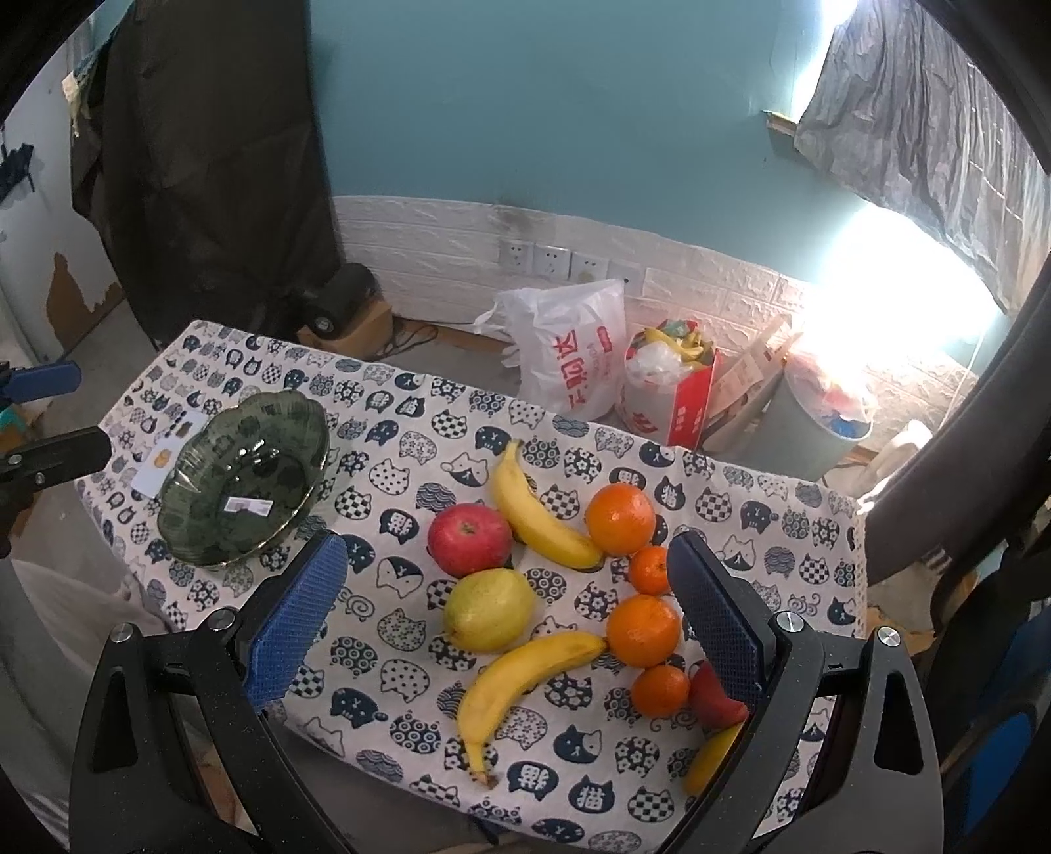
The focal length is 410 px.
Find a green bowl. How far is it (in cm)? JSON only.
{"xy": [264, 449], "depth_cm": 45.4}
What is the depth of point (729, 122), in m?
0.496
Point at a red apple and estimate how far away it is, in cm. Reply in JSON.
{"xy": [468, 538], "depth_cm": 32.5}
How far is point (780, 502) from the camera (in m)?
0.372
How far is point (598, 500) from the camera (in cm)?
36.3
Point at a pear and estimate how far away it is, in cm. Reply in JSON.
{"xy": [491, 606], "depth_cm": 28.4}
